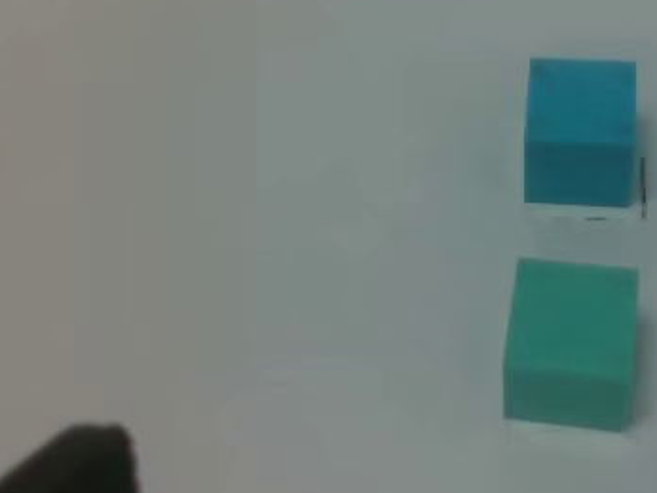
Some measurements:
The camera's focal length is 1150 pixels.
(1) Treated as a south-up map, would the teal-green cube located at (572, 325) lie to the south of the sky-blue cube located at (581, 124)?
Solution: No.
(2) To set a cup down right next to the teal-green cube located at (572, 325), which side of the image should it go on, right or left?
Solution: Right.
